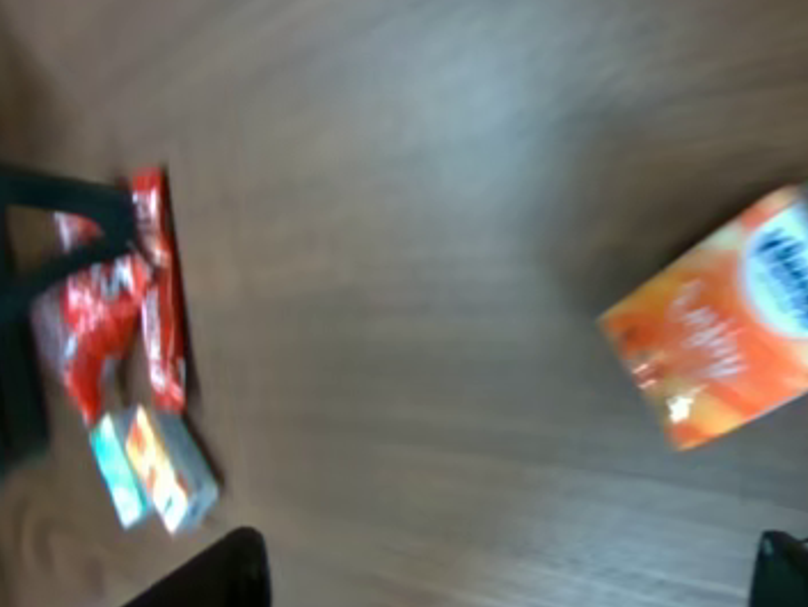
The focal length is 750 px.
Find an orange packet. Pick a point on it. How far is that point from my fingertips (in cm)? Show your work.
Where the fingertips would meet: at (508, 566), depth ~ 9.5 cm
Orange packet: at (763, 317), depth ~ 21.0 cm
Ahead = object depth - fingertip depth = 21.0 - 9.5 = 11.5 cm
Right of the fingertips ~ 7.2 cm
Down from the fingertips ~ -2.8 cm
Distance = sqrt(ahead**2 + right**2 + down**2) = sqrt(11.5**2 + 7.2**2 + (-2.8)**2) = 13.9 cm
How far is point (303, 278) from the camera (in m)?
0.39
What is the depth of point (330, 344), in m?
0.39
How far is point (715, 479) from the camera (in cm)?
25.9
